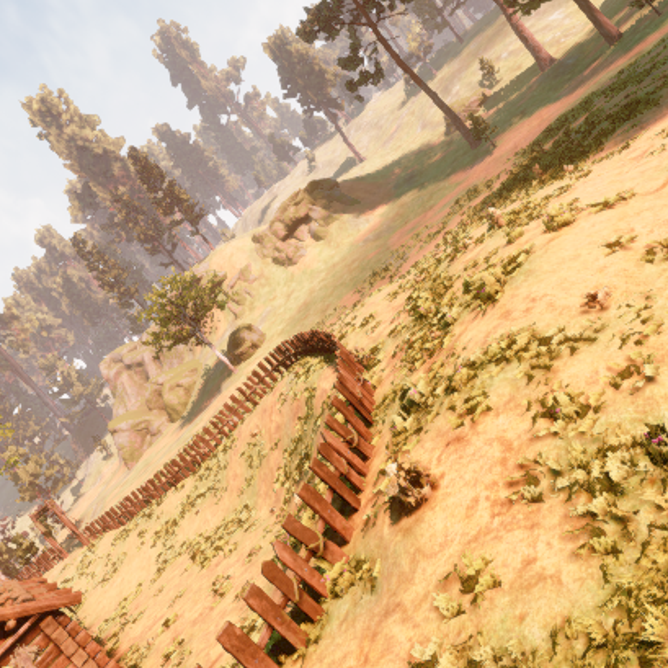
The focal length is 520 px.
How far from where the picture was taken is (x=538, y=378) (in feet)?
26.9

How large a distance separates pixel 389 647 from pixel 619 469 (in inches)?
135

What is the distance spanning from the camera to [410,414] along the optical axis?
10163 mm

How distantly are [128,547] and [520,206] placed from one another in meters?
25.6

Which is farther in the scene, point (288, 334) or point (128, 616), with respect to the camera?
point (288, 334)

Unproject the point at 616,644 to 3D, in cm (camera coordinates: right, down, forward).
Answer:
(239, 261, 466)

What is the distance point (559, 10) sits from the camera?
6082 centimetres

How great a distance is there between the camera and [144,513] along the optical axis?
29205 mm

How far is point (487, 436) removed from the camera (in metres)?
8.00

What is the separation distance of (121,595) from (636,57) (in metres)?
41.3

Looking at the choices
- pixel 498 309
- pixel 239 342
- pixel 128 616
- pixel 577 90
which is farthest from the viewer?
pixel 239 342

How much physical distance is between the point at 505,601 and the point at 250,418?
63.2ft

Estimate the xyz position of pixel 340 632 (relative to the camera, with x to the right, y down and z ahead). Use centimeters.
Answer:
(8, 419, 768)

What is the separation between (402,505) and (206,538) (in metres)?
16.7

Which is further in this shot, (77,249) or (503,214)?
(77,249)

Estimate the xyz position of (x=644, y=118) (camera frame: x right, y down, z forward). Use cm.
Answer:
(1142, -798, 1901)

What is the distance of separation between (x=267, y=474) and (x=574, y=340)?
15.2 m

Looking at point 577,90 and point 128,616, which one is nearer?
point 128,616

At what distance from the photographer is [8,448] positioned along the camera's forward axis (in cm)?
6606

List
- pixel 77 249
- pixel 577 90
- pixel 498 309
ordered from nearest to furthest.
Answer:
1. pixel 498 309
2. pixel 577 90
3. pixel 77 249

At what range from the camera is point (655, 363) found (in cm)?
706

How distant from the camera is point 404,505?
825 cm

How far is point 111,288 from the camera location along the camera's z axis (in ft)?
238
